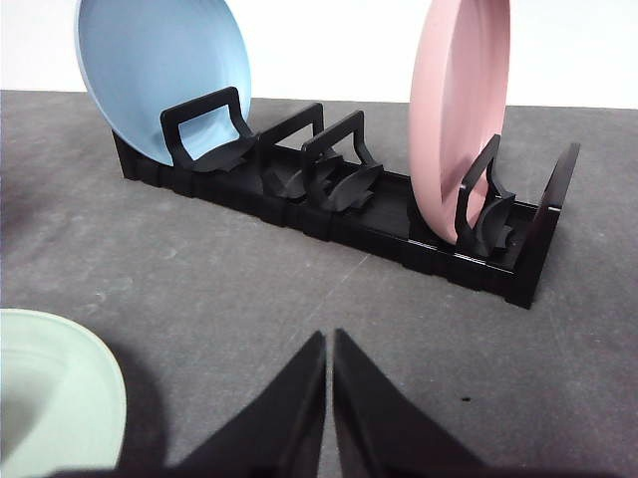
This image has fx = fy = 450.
Question: How far off is the point at (25,34) from whoever took this picture in mm? Just the number.
Answer: 692

Question: How far off is the green plate at pixel (45,399) from whoever took this picture in mm? Just the number.
Answer: 239

Question: How far off is the blue plate at pixel (160,70) from whoever took this picture in mm? Just the number.
Answer: 447

